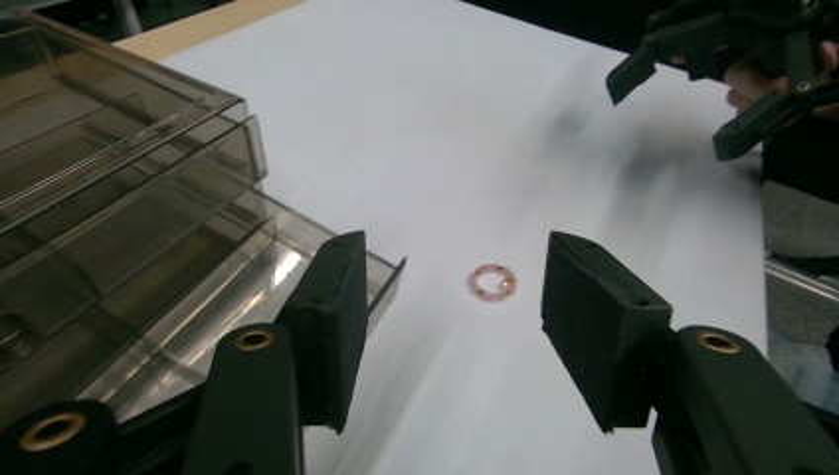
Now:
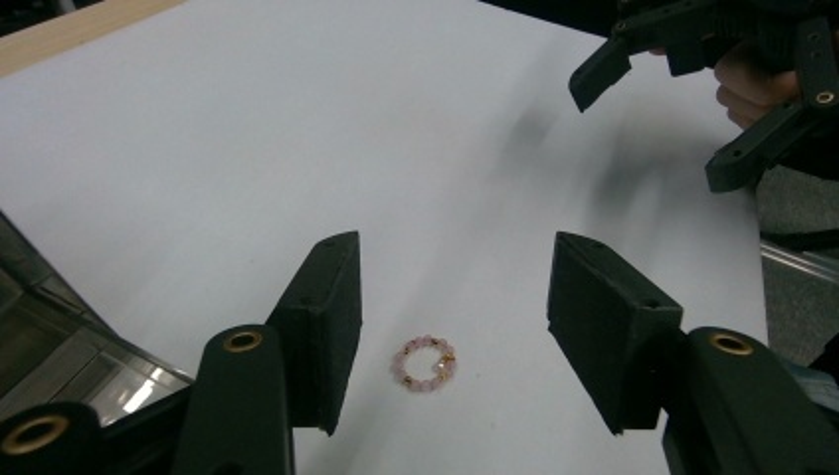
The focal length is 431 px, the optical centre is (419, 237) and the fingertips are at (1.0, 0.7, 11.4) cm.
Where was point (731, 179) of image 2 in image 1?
[732, 148]
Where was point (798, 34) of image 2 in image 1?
[786, 43]
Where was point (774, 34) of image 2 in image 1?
[769, 44]
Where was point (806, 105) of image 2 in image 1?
[790, 94]
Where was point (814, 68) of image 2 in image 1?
[796, 66]
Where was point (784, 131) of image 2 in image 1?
[774, 111]
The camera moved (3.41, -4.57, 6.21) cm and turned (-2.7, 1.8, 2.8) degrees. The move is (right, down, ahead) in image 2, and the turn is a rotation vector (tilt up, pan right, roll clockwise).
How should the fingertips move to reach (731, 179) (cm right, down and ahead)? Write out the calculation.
In image 1: (732, 148)
Lens distortion: small
With the camera's turn undone = (732, 148) rotated by (2.7, -1.8, -2.8) degrees = (710, 114)
Parallax in y = 114 - 179 = -65 px
Pixels from centre = 114 - 237 = -123 px
Depth = (focal length * move down - pixels from centre * move ahead) / parallax = (431 * (-4.57) - (-123) * 6.21) / (-65) = (-1969.67 - (-763.83)) / (-65) = -1205.84 / (-65) = 18.6 cm
Right of the camera: about 13.6 cm
Down from the camera: about -2.6 cm
Offset = (right, down, depth) - fingertips = (13.6, -2.6, 18.6) - (1.0, 0.7, 11.4) = (12.6, -3.3, 7.2) cm
If I closed now, would that point be between the fingertips? no
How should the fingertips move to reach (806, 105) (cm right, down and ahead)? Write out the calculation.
In image 1: (790, 94)
Lens distortion: small
With the camera's turn undone = (790, 94) rotated by (2.7, -1.8, -2.8) degrees = (766, 58)
Parallax in y = 58 - 105 = -47 px
Pixels from centre = 58 - 237 = -179 px
Depth = (focal length * move down - pixels from centre * move ahead) / parallax = (431 * (-4.57) - (-179) * 6.21) / (-47) = (-1969.67 - (-1111.59)) / (-47) = -858.08 / (-47) = 18.3 cm
Right of the camera: about 16.6 cm
Down from the camera: about -5.7 cm
Offset = (right, down, depth) - fingertips = (16.6, -5.7, 18.3) - (1.0, 0.7, 11.4) = (15.6, -6.4, 6.9) cm
If I closed now, would that point be between the fingertips? no
